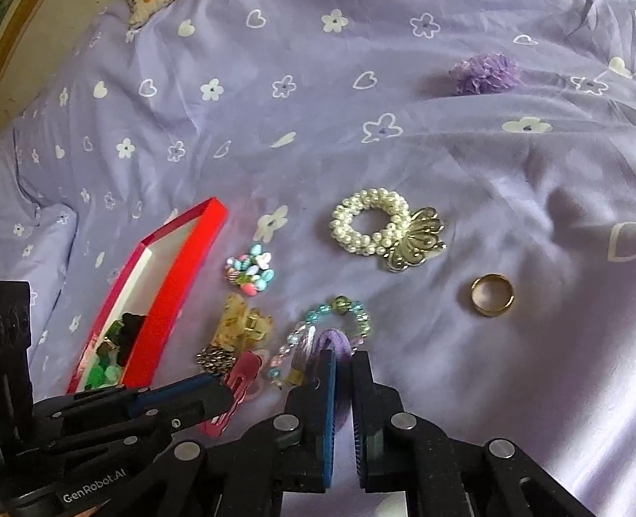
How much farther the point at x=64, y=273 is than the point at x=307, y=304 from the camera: 46.4 cm.
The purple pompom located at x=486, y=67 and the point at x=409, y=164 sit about 15.1 cm from each other.
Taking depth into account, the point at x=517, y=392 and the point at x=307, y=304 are 14.2 cm apart.
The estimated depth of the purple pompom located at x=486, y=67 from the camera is 24.8 cm.
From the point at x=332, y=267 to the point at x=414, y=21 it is 40.6 cm.
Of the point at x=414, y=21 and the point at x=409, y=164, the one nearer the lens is the point at x=409, y=164.
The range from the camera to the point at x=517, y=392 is 10.5 cm.
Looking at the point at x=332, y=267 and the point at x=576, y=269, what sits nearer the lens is the point at x=576, y=269.
